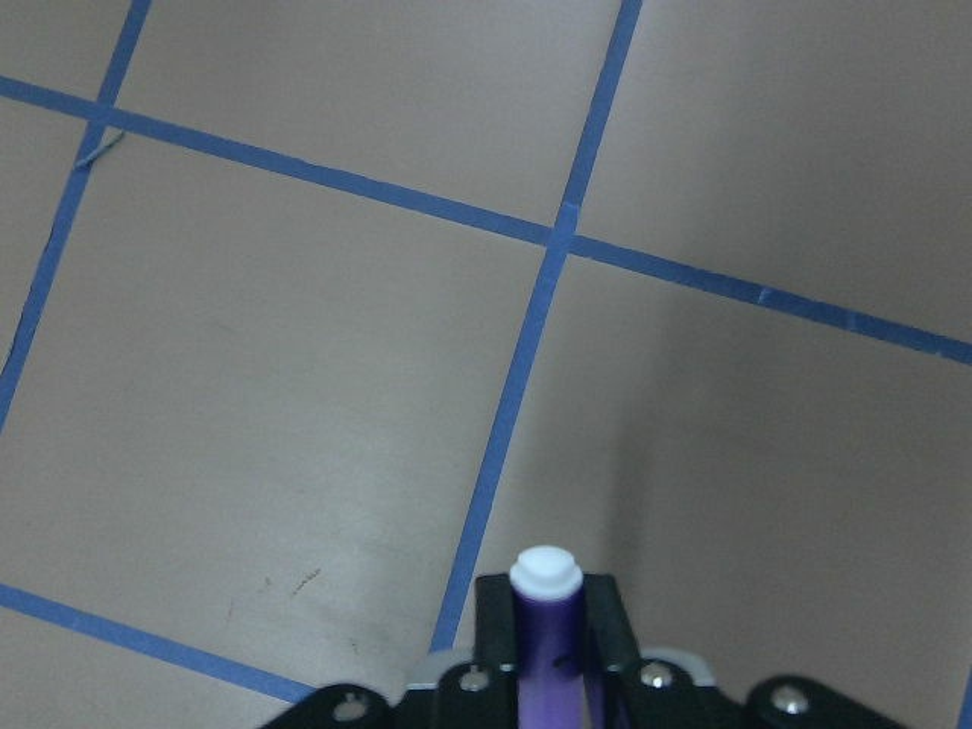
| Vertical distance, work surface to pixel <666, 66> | 0.0 in |
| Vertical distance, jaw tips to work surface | 6.7 in |
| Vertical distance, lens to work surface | 13.2 in |
